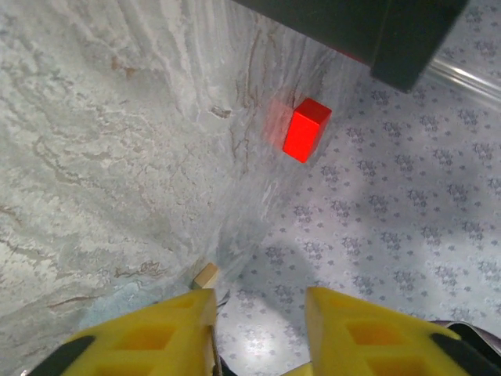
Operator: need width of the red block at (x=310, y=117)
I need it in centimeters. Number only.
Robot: 3
